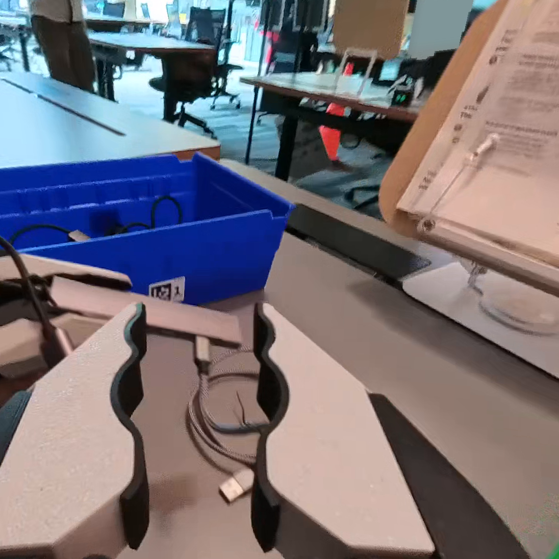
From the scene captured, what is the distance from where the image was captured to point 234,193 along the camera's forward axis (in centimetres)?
53.1

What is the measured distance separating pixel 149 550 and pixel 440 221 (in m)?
0.386

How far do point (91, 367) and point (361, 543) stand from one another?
67mm

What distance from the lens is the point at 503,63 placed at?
0.466 meters

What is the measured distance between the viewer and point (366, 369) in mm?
405

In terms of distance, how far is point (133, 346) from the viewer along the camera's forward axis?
3.95 inches

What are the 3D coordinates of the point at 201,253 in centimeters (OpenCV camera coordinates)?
(-8.0, -2.3, 40.8)

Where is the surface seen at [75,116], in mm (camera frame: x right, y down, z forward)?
(-530, -412, 1049)

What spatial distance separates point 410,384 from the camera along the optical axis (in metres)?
0.399

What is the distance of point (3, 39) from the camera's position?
491.8 centimetres

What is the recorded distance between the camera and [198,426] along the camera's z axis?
29.7cm

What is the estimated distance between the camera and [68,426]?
73 mm

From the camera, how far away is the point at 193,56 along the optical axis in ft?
11.902

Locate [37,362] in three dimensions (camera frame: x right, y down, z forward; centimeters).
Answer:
(-11.7, 4.0, 17.7)
